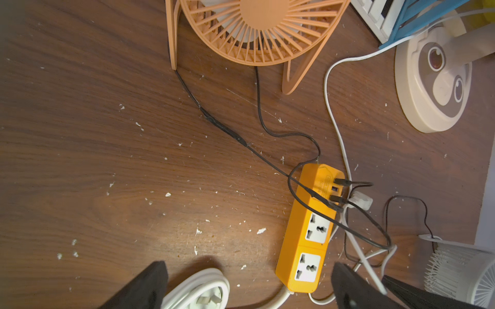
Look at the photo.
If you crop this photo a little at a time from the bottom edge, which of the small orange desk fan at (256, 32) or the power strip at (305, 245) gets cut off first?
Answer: the power strip
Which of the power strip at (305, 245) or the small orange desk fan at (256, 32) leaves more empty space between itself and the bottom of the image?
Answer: the small orange desk fan
